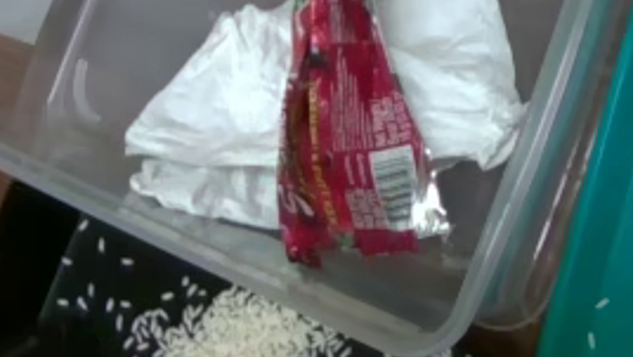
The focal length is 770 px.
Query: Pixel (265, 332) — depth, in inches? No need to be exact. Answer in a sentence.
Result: The range from the camera to pixel (265, 332) is 15 in.
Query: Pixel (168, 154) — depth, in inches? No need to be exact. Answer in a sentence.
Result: The range from the camera to pixel (168, 154) is 13 in.
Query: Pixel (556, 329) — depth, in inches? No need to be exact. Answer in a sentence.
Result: The range from the camera to pixel (556, 329) is 12 in.
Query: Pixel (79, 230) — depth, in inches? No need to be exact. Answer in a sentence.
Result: The range from the camera to pixel (79, 230) is 18 in.
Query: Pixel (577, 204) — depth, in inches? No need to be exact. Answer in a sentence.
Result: The range from the camera to pixel (577, 204) is 12 in.
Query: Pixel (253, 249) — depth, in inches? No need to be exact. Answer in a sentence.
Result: The range from the camera to pixel (253, 249) is 12 in.
